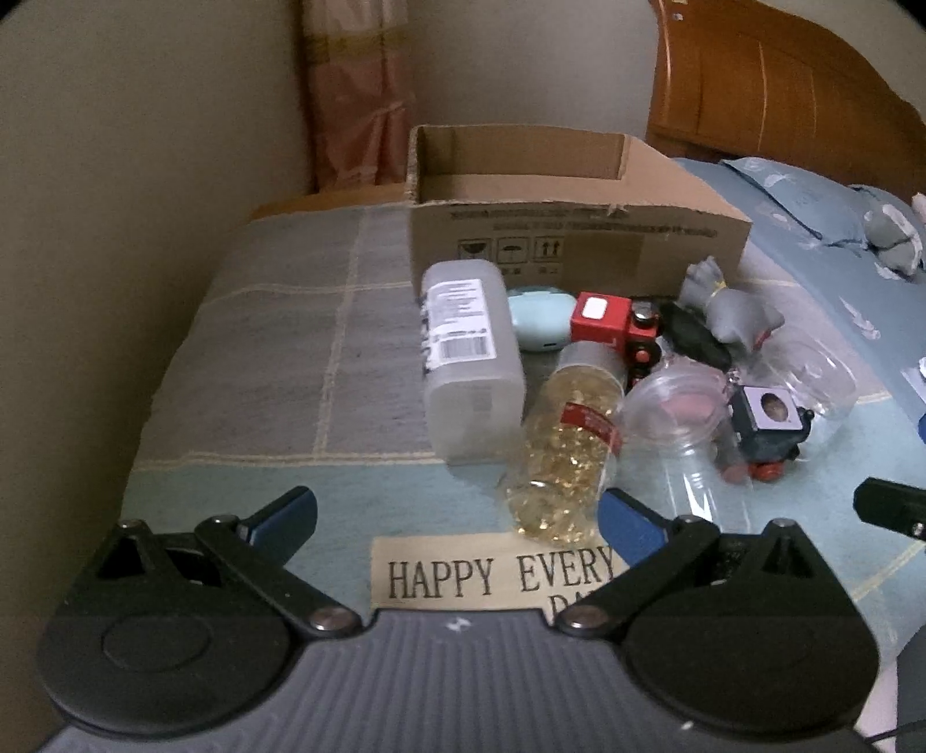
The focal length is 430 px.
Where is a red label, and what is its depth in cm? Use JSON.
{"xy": [583, 416], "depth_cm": 17.6}
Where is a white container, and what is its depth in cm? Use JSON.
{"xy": [474, 375], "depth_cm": 16.7}
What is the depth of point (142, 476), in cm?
19.4
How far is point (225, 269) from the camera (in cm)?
33.4
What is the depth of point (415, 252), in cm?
25.2
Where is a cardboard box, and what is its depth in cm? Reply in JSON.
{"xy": [570, 210], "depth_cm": 23.9}
